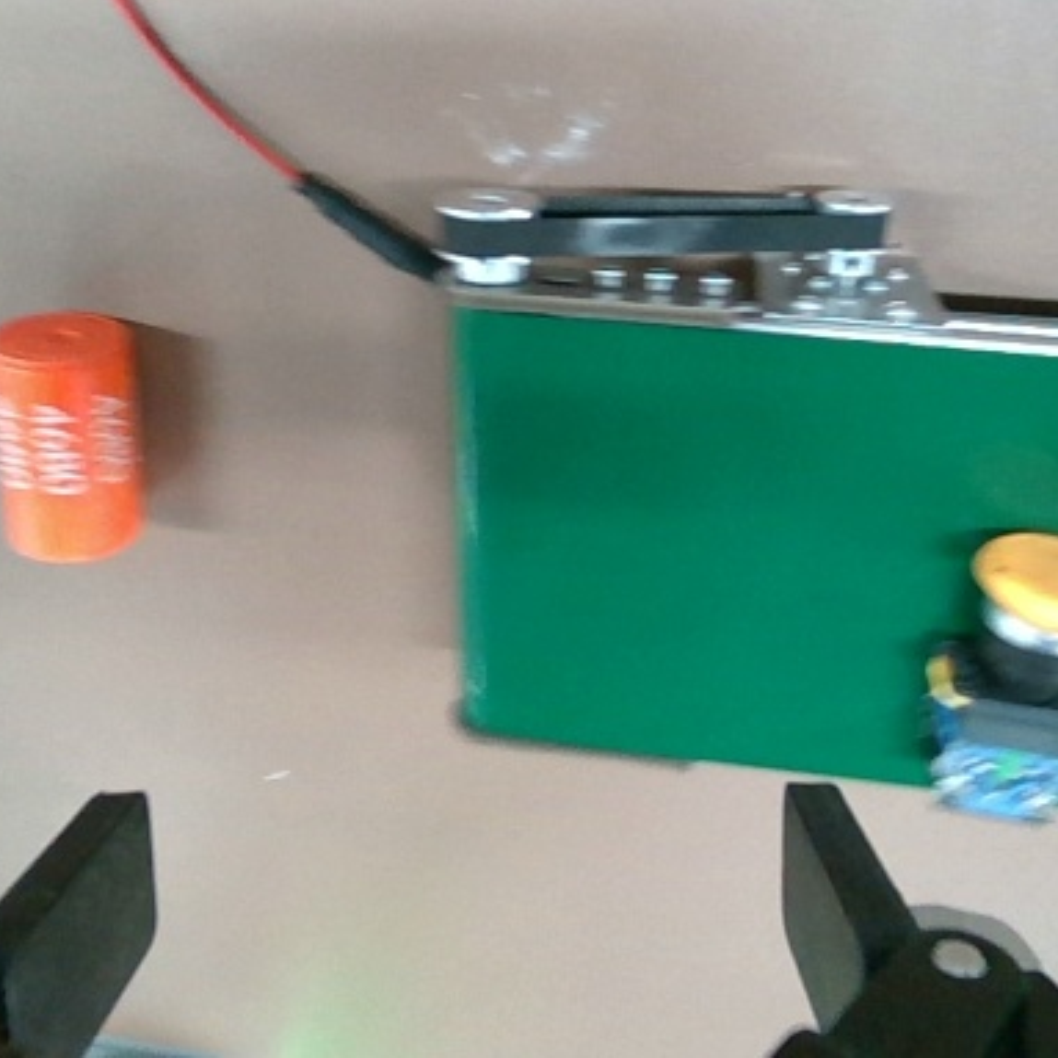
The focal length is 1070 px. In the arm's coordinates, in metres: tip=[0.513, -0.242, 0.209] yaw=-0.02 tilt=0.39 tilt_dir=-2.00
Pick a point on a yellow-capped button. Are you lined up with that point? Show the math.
Yellow-capped button: pixel (1051, 581)
Where the gripper would land: (591, 400)
Gap right in the picture ~ 0.125 m
Gap up in the picture ~ -0.039 m
Picture right, in the arm's axes = (cos(yaw), sin(yaw)) = (cos(-0.02), sin(-0.02)) = (1.000, -0.020)
Picture up, in the arm's axes = (-sin(yaw), cos(yaw)) = (0.020, 1.000)
Move = gap right * picture right + gap up * picture up = 0.125 * (1.000, -0.020) + (-0.039) * (0.020, 1.000) = (0.124, -0.042) m
New position = tip + move = (0.513, -0.242) + (0.124, -0.042) = (0.637, -0.284) m
Length of the move = sqrt(0.124**2 + (-0.042)**2) = 0.131 m
Lined up (within 0.02 m)? 0.131 >= 0.02, so no
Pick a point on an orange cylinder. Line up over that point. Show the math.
Orange cylinder: pixel (64, 415)
Where the gripper would land: (591, 400)
Gap right in the picture ~ -0.181 m
Gap up in the picture ~ -0.029 m
Picture right, in the arm's axes = (cos(yaw), sin(yaw)) = (cos(-0.02), sin(-0.02)) = (1.000, -0.020)
Picture up, in the arm's axes = (-sin(yaw), cos(yaw)) = (0.020, 1.000)
Move = gap right * picture right + gap up * picture up = -0.181 * (1.000, -0.020) + (-0.029) * (0.020, 1.000) = (-0.182, -0.025) m
New position = tip + move = (0.513, -0.242) + (-0.182, -0.025) = (0.331, -0.267) m
Length of the move = sqrt((-0.182)**2 + (-0.025)**2) = 0.184 m
Lined up before moving (within 0.02 m)? 0.184 >= 0.02, so no
